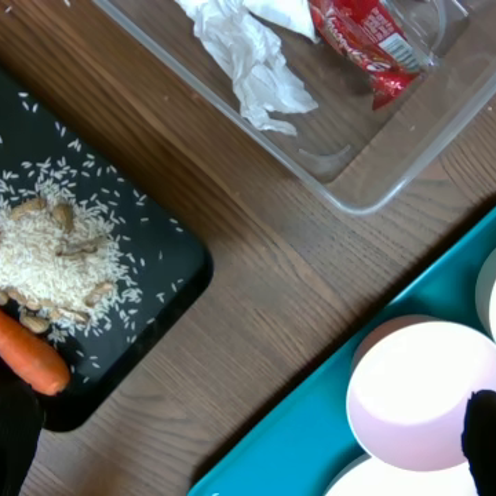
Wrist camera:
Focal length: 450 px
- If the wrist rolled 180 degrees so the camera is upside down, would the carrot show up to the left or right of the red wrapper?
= right
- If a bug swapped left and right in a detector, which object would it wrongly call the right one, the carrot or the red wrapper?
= the carrot
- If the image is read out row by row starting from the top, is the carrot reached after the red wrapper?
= yes
